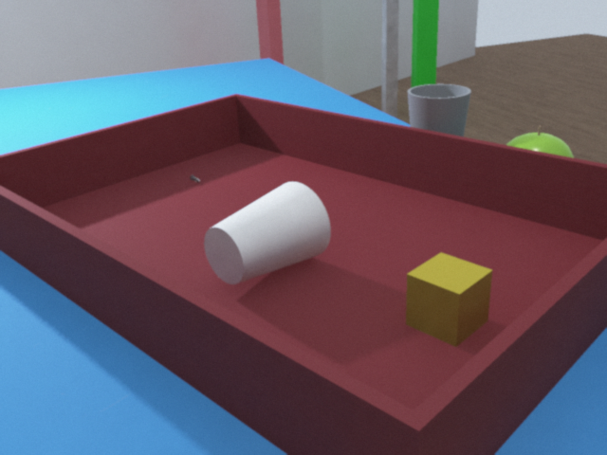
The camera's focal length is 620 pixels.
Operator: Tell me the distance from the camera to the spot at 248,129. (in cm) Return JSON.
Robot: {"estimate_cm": 91.6}
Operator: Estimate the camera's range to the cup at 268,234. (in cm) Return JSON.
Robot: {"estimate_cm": 52.2}
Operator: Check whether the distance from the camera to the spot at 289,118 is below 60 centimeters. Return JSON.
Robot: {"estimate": false}
